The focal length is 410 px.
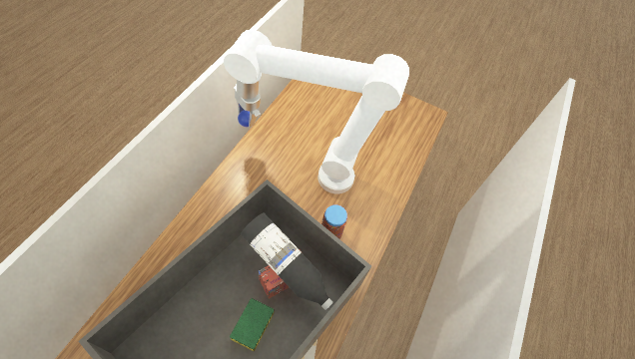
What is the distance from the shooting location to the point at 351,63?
1006mm

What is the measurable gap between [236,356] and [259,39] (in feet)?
2.810

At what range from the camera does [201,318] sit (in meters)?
1.170

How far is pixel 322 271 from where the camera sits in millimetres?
1269

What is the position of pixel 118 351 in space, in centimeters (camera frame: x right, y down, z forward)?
(-52.2, 45.0, 111.1)

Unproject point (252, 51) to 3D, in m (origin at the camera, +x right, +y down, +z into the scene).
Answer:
(-0.170, -0.337, 1.053)

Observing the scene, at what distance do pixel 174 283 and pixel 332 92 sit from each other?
95.5cm

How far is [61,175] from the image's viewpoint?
209.8 cm

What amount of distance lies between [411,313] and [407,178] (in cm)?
74.7

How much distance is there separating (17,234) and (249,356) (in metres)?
1.442

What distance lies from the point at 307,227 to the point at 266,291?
21.7 centimetres

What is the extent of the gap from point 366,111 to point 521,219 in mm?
549

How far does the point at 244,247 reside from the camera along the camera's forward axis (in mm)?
1288

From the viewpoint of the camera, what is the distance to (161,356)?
3.652ft

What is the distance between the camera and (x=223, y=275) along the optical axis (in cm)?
123.7

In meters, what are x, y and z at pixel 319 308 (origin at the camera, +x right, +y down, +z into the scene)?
(0.009, 0.377, 1.210)

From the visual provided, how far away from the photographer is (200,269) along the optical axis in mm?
1229

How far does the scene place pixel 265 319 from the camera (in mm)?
1148
